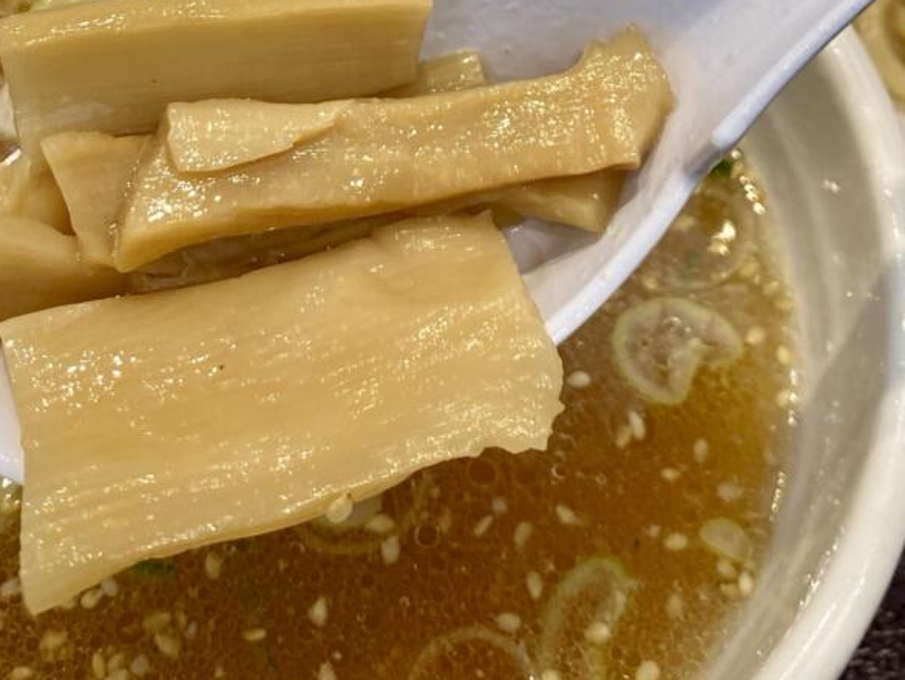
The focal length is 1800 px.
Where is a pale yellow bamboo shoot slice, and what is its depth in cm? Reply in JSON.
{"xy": [269, 394], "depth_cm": 16.5}
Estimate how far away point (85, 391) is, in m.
0.165
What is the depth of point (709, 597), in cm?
18.9
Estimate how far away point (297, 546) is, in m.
0.194
